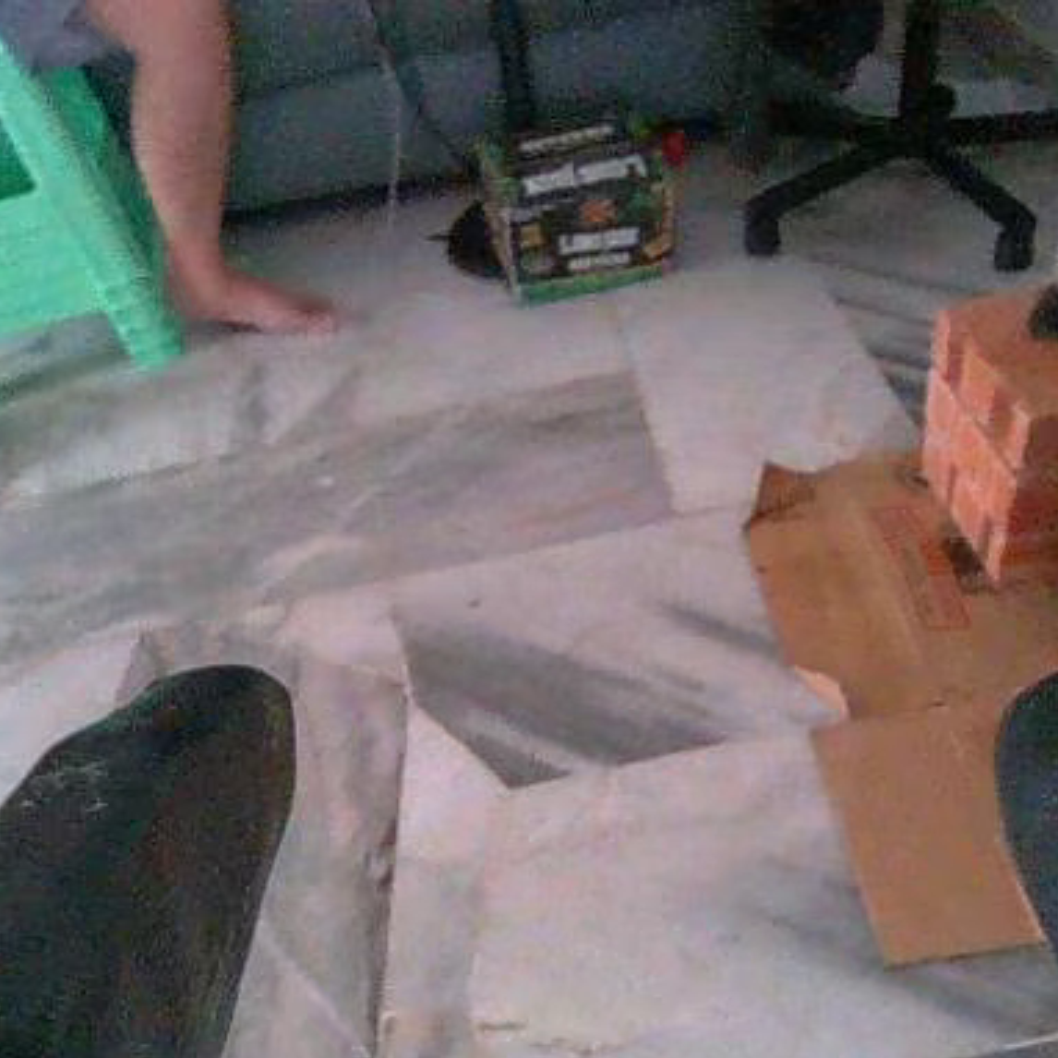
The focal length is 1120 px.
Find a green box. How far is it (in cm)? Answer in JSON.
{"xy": [583, 220], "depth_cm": 144.1}
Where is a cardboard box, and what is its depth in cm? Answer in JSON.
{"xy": [879, 596], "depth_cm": 106.0}
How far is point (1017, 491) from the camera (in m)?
0.97
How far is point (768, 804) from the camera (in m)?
0.93
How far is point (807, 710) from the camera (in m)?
0.99
